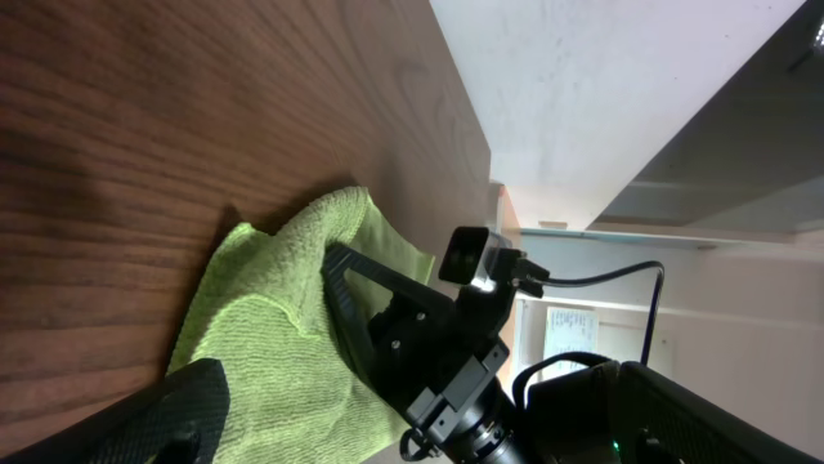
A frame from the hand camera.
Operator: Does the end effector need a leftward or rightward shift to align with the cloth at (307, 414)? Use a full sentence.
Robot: To reach the cloth, the hand has to go left.
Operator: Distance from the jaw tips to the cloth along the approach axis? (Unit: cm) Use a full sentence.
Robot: The approach-axis offset between the TCP and the cloth is 8.1 cm.
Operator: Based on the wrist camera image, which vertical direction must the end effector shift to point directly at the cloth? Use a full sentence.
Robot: The gripper, to aim squarely at the cloth, must move in the image down.
